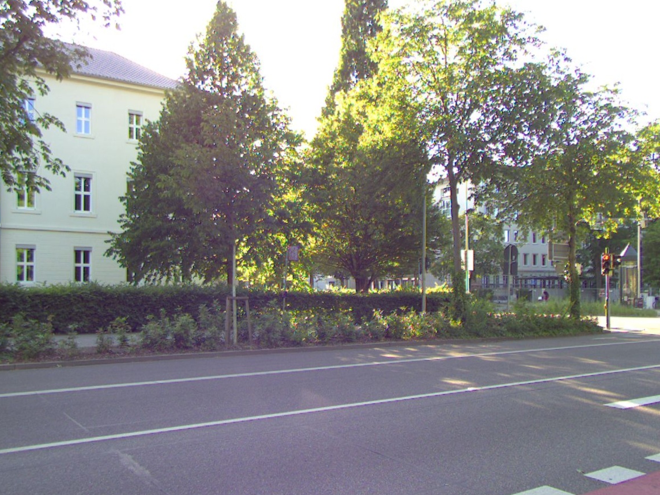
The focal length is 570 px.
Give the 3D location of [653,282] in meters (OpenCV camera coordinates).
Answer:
(32.61, 3.50, 61.62)

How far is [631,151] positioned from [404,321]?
9.44 m

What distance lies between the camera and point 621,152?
2305 cm

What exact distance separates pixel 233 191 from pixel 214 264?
27.6 ft

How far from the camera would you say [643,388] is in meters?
8.70

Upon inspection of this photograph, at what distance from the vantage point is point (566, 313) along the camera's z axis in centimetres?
2371

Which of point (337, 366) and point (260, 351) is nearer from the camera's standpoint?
point (337, 366)

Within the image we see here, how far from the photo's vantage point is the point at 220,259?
25.4 m

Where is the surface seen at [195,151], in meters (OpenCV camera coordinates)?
(-3.30, -2.26, 13.68)

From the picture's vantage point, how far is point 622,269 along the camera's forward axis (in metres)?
49.2

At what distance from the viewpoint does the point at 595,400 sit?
25.3ft

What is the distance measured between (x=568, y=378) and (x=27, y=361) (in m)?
9.83

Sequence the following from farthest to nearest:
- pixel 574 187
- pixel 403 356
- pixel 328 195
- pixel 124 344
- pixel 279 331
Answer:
pixel 328 195 > pixel 574 187 > pixel 279 331 > pixel 124 344 > pixel 403 356

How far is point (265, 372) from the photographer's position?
31.6 feet

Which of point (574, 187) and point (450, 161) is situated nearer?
point (450, 161)

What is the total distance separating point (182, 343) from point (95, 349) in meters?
2.29

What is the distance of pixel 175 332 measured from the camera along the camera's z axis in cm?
1364

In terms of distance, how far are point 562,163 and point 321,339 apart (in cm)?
1175

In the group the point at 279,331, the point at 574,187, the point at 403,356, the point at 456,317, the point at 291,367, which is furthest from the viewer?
the point at 574,187

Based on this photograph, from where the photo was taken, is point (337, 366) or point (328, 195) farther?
point (328, 195)

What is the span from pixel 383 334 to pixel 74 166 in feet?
73.6

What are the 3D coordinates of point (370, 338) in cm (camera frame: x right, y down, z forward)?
(112, 250, 1621)

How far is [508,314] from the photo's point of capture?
20928 millimetres
